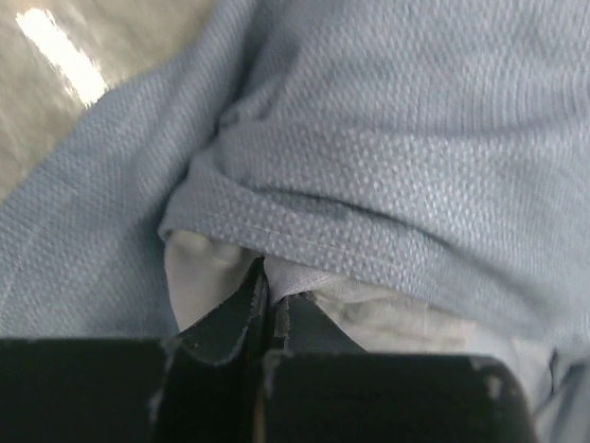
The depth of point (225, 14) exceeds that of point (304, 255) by 4.9 centimeters.
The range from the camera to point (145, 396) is 3.2 centimeters.
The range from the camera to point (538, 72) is 11.8 centimeters.
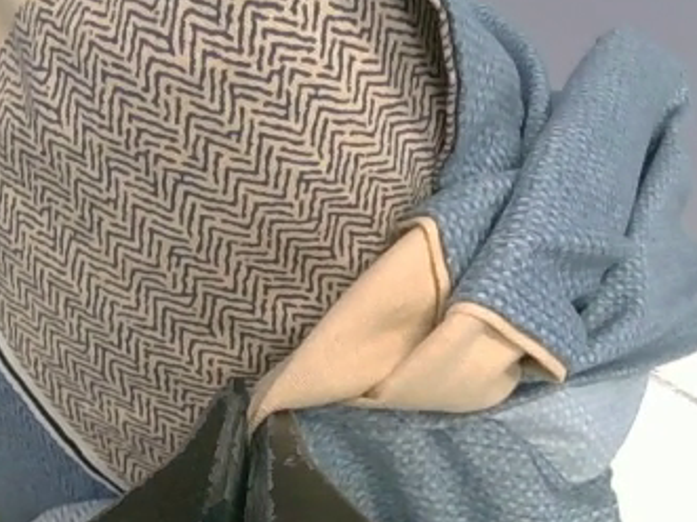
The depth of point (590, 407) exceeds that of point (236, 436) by 5.6 centimeters.
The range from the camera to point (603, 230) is 16.4 centimeters.
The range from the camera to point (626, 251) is 16.8 centimeters.
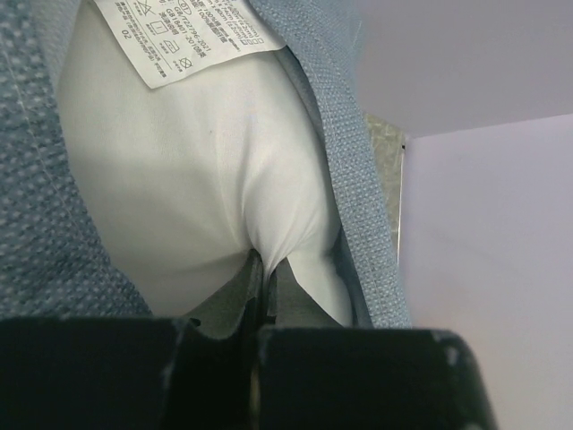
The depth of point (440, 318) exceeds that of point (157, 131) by 61.2 centimeters.
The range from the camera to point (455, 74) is 49.3 centimeters.
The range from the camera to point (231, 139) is 13.7 centimeters.
